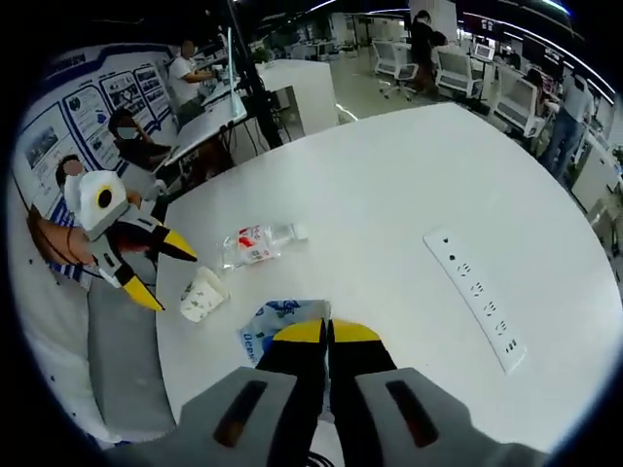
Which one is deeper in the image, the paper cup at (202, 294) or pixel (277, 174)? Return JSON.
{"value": "pixel (277, 174)"}
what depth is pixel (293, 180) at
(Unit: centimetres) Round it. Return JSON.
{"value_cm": 47}
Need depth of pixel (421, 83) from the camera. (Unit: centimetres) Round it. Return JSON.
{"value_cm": 230}
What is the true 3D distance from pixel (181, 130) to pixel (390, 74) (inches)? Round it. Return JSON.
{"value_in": 118}
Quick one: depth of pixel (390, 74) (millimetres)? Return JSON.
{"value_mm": 2307}
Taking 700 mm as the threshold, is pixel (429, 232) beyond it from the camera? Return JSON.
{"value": false}
